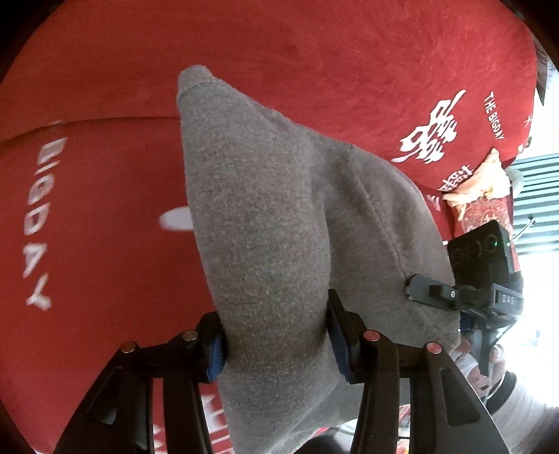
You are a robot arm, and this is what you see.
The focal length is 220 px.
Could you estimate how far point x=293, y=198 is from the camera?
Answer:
3.7 inches.
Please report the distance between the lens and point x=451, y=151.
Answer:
14.4 inches.
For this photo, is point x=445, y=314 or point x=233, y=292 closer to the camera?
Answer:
Point x=233, y=292.
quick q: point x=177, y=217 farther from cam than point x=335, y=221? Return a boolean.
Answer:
True
